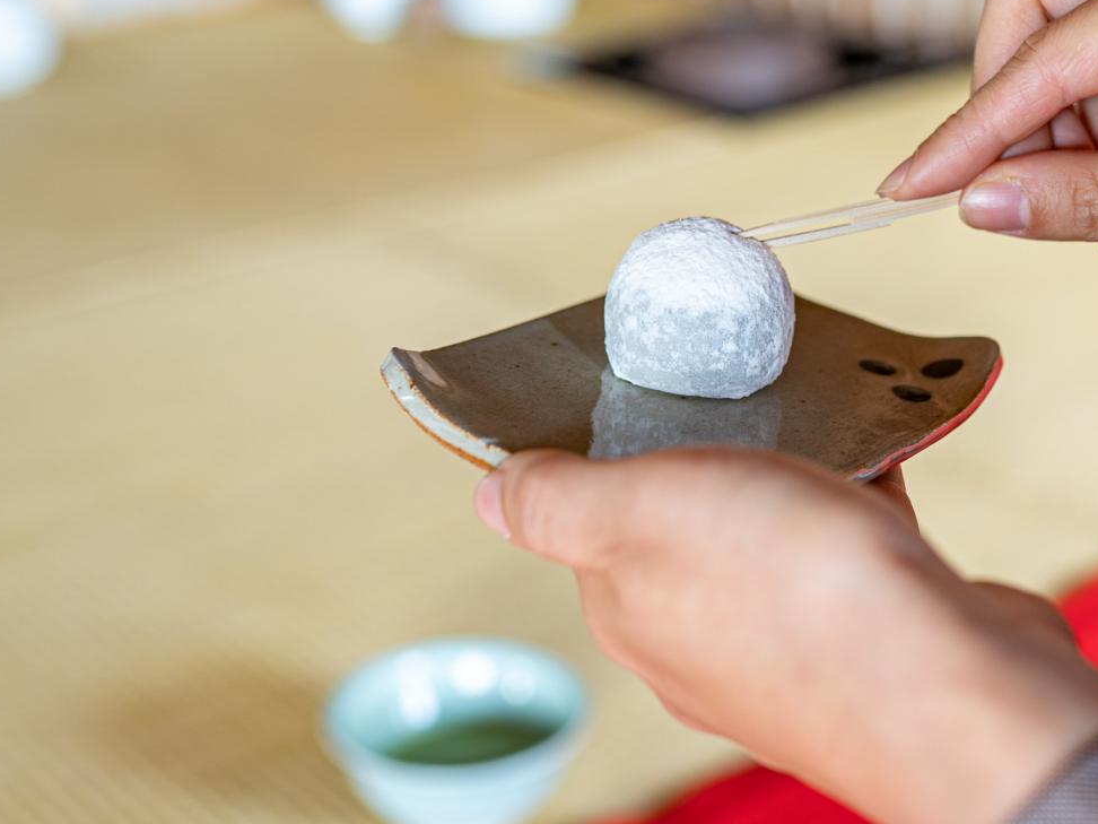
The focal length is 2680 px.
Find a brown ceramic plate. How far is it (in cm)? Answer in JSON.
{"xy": [604, 413], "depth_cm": 73.5}
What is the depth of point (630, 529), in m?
0.627
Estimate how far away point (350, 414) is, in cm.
133.7
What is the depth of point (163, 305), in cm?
148.7
